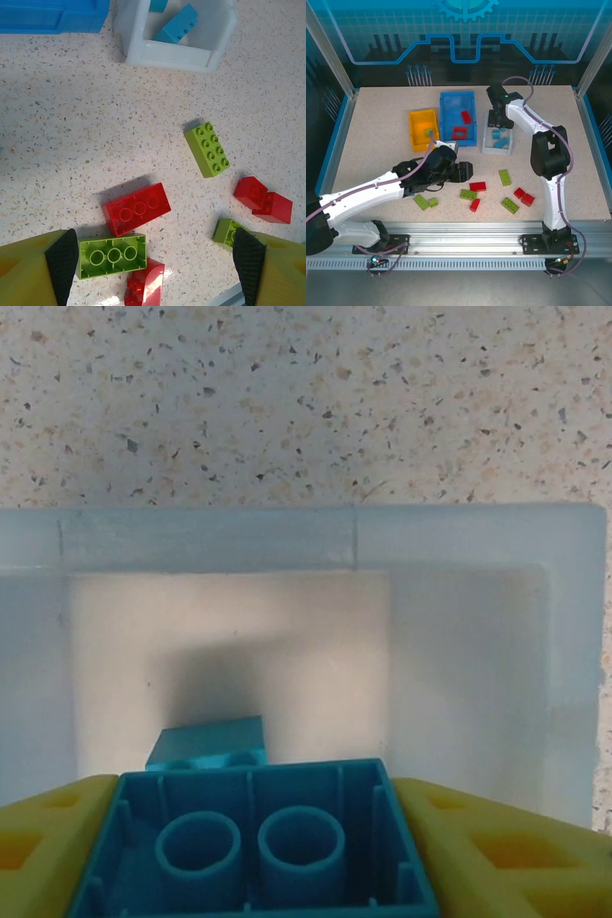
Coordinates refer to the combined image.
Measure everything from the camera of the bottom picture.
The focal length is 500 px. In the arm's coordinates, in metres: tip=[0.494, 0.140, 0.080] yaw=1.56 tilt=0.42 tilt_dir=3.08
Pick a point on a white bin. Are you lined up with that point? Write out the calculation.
White bin: pixel (221, 541)
Going straight down, the gripper lands at: (254, 802)
Offset right in the image ≈ -0.006 m
Offset up in the image ≈ 0.047 m
Image right, in the arm's axes = (cos(yaw), sin(yaw)) = (cos(1.56), sin(1.56)) = (0.011, 1.000)
Image up, in the arm's axes = (-sin(yaw), cos(yaw)) = (-1.000, 0.011)
Move = offset right × image right + offset up × image up = -0.006 × (0.011, 1.000) + 0.047 × (-1.000, 0.011) = (-0.047, -0.005) m
Target = tip + move = (0.494, 0.140) + (-0.047, -0.005) = (0.447, 0.135) m
Length of the move = √((-0.047)² + (-0.005)²) = 0.047 m
Lined up (within 0.02 m)? 0.047 ≥ 0.02, so no
